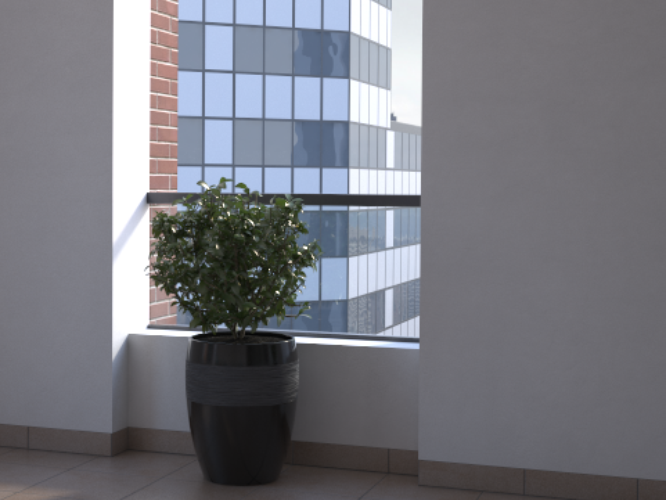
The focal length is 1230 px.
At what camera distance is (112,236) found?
16.6 feet

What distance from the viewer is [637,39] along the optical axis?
4.41 meters

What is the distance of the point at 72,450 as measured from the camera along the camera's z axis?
5.16 meters

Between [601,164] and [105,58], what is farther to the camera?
[105,58]

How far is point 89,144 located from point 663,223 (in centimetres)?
231

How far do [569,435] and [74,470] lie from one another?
1.92 meters

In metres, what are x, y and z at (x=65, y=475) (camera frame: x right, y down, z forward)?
(-1.04, 0.88, 4.77)

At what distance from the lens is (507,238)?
4576 mm

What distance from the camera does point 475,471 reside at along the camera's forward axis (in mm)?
4656

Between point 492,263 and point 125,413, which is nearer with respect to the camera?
point 492,263

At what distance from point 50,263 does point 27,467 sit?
853 millimetres

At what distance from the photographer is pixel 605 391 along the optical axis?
4500 millimetres

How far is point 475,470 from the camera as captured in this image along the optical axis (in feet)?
15.3

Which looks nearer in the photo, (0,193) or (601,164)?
(601,164)

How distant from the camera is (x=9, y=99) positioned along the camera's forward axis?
17.0 feet

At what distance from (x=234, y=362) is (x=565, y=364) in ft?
3.97

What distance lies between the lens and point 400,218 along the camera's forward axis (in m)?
5.05

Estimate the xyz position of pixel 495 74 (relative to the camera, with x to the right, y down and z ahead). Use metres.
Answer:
(0.60, -0.65, 4.56)

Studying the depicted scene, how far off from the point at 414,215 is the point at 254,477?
48.8 inches

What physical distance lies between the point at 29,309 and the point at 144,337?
0.51 m

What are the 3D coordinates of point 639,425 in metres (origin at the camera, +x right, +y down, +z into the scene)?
(1.09, 0.63, 4.48)
